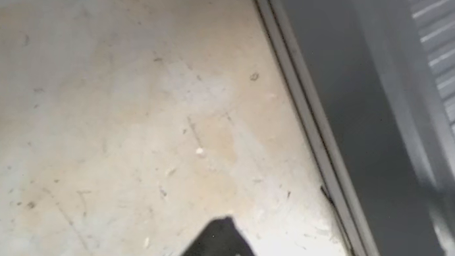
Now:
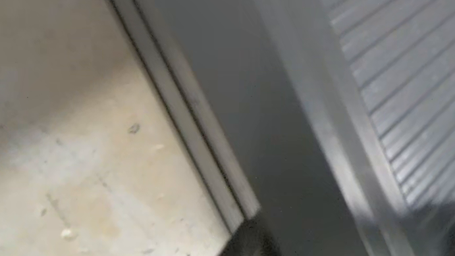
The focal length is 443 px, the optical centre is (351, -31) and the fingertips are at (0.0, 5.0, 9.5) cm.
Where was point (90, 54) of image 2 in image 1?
[226, 10]
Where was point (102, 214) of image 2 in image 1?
[226, 142]
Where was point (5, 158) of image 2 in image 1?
[161, 83]
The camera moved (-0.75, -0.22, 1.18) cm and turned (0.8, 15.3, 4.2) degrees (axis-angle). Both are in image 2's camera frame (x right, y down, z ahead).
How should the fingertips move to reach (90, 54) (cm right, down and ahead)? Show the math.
In image 1: (226, 10)
Lens distortion: small, but non-square pixels can throw off triangulation
Estimated depth ~ 13.3 cm
Right of the camera ~ -7.9 cm
Down from the camera ~ 2.4 cm
From the fingertips = (right, down, depth) - fingertips = (-7.9, 2.4, 13.3) - (0.0, 5.0, 9.5) = (-7.9, -2.6, 3.8) cm
If I closed now, would that point be between the fingertips? no
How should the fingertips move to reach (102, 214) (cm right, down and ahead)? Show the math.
In image 1: (226, 142)
Lens distortion: small, but non-square pixels can throw off triangulation
Estimated depth ~ 13.3 cm
Right of the camera ~ -7.5 cm
Down from the camera ~ 6.9 cm
From the fingertips = (right, down, depth) - fingertips = (-7.5, 6.9, 13.3) - (0.0, 5.0, 9.5) = (-7.5, 1.9, 3.8) cm
If I closed now, would that point be between the fingertips? no
